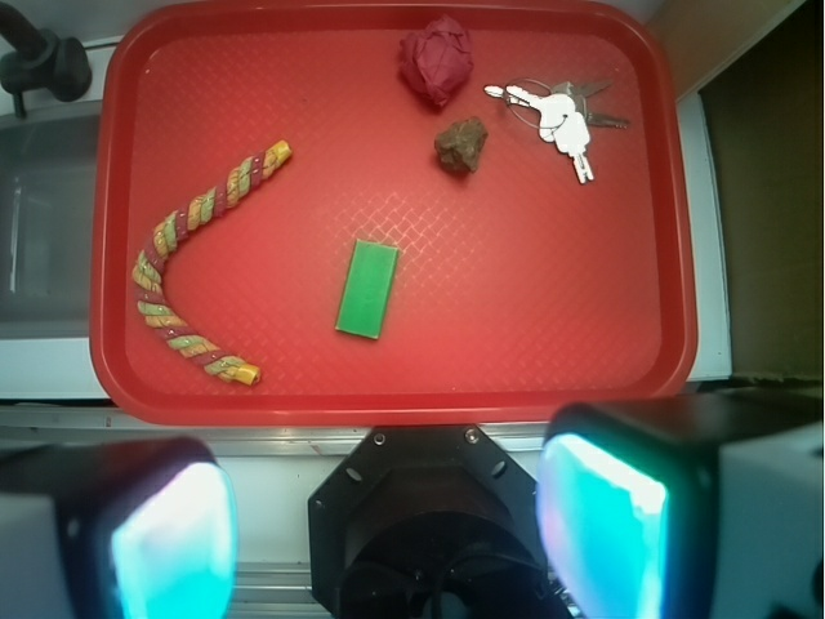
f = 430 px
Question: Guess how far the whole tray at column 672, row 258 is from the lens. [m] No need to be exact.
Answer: Roughly 0.29 m.

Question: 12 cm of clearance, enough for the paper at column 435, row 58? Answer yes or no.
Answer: Yes.

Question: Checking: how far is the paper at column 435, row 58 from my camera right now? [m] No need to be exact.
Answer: Roughly 0.27 m.

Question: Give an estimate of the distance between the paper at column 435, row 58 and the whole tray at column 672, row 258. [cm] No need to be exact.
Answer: Straight line: 21 cm.

